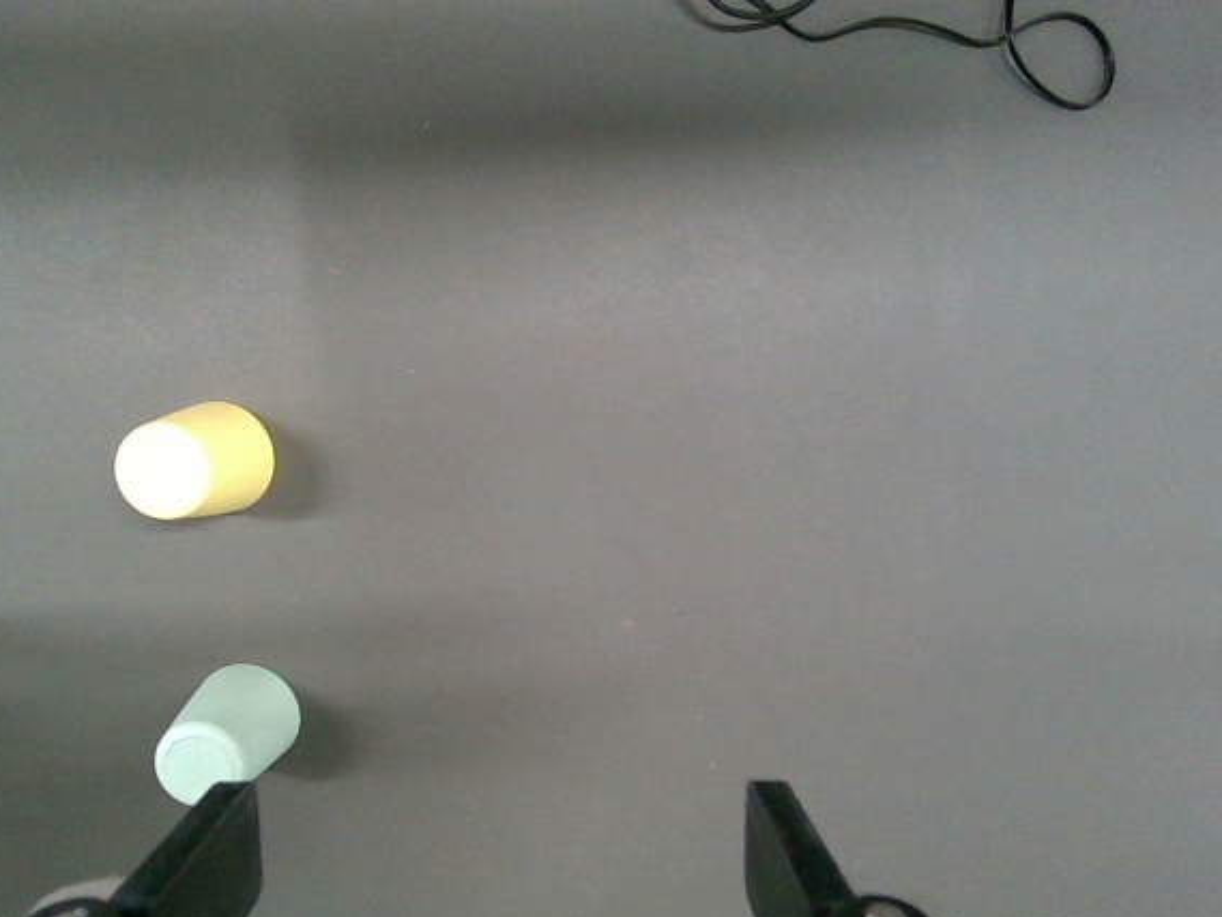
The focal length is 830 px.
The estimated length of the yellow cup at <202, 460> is 10 cm.
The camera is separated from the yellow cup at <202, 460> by 48 cm.
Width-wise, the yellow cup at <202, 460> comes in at 6 cm.
